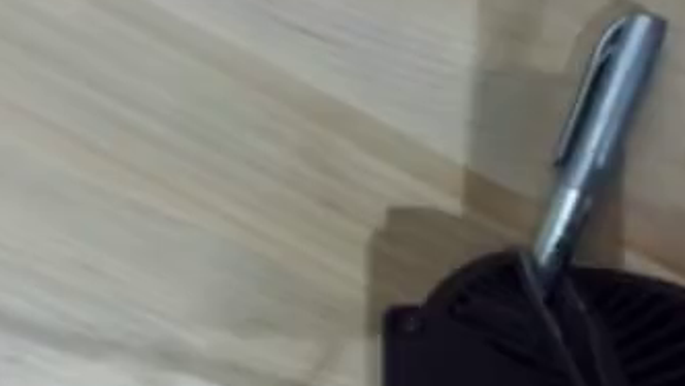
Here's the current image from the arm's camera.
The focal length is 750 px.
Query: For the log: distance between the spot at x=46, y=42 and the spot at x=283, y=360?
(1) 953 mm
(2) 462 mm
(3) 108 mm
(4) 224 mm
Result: 3
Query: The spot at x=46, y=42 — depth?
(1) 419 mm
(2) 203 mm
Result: 2
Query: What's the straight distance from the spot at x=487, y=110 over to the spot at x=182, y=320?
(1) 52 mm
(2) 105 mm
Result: 2
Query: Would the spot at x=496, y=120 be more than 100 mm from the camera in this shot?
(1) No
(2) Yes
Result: 2
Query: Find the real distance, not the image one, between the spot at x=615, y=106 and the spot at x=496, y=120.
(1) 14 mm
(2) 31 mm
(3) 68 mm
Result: 2
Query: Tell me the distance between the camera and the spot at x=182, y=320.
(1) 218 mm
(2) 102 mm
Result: 1
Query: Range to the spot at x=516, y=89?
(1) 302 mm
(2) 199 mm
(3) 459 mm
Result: 2
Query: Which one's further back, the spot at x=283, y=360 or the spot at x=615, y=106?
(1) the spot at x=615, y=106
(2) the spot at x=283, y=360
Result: 2
